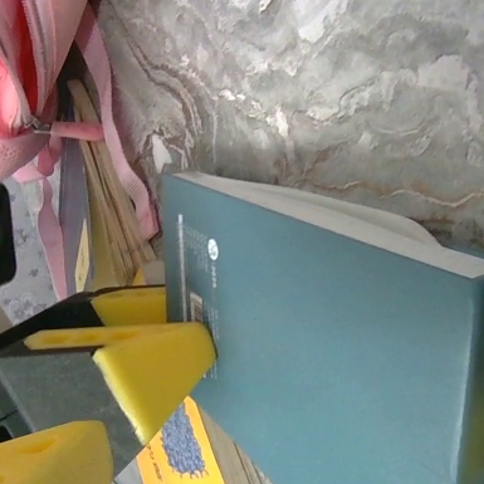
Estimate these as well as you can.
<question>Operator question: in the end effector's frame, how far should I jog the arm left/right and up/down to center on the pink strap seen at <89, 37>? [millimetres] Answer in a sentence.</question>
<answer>Aligning the claw with the pink strap seen at <89, 37> in the gripper's own frame takes 109 mm to the left and 66 mm up.</answer>
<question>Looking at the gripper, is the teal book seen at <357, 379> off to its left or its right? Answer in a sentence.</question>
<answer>Horizontally, the teal book seen at <357, 379> is offset from the gripper to the right.</answer>
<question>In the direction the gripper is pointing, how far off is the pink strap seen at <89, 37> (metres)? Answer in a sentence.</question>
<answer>The fingertips would come level with the pink strap seen at <89, 37> after a forward move of 0.220 m.</answer>
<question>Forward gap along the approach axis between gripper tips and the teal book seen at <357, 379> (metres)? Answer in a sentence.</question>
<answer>For the fingertips to be even with the teal book seen at <357, 379>, the arm must advance 0.017 m.</answer>
